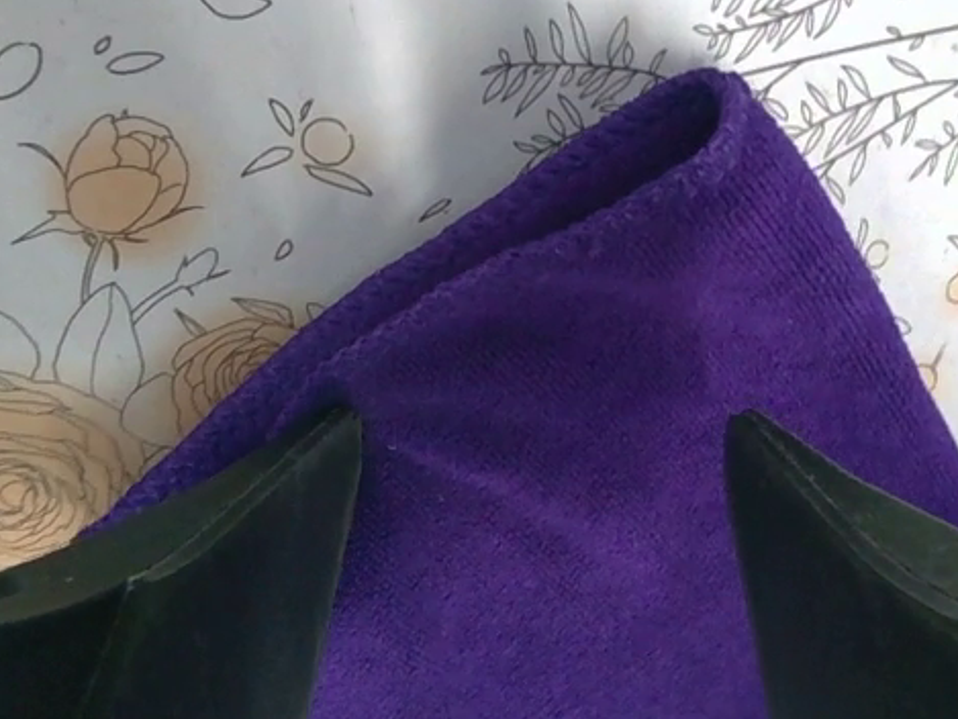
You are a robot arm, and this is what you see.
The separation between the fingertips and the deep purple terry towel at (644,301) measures 2.8 centimeters.
